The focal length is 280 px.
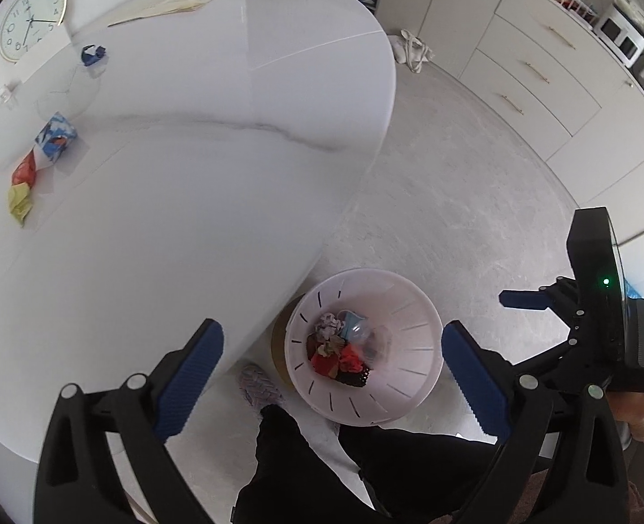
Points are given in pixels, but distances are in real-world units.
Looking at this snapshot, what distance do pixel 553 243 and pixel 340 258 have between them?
121.8cm

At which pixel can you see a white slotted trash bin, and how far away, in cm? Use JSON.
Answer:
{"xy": [415, 317], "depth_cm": 47.0}

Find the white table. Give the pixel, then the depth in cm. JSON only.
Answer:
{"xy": [180, 205], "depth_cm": 20.5}

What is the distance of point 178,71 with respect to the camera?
25.8 cm

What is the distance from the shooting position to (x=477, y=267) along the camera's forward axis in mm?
1043

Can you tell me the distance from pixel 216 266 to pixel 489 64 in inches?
73.12

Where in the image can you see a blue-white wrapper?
(56, 134)

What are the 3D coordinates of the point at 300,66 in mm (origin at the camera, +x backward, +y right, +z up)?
(-268, -28, 231)

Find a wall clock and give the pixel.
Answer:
(30,19)

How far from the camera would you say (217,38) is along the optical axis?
11.22 inches

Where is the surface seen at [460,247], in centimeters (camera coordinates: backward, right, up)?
(-106.3, 58.2, 5.7)

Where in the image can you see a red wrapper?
(24, 171)

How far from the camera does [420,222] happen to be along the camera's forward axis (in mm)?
1078

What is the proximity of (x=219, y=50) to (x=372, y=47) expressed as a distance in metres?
0.213

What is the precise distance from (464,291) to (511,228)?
0.470m

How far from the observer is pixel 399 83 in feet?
4.445

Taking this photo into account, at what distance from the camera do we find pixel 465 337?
90mm

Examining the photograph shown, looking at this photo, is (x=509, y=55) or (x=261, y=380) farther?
(x=509, y=55)

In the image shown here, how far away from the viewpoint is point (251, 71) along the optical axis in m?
0.261

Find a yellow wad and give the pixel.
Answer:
(21, 203)

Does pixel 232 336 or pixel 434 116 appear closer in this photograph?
pixel 232 336

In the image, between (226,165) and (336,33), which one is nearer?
(226,165)

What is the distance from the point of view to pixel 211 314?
18.3 centimetres
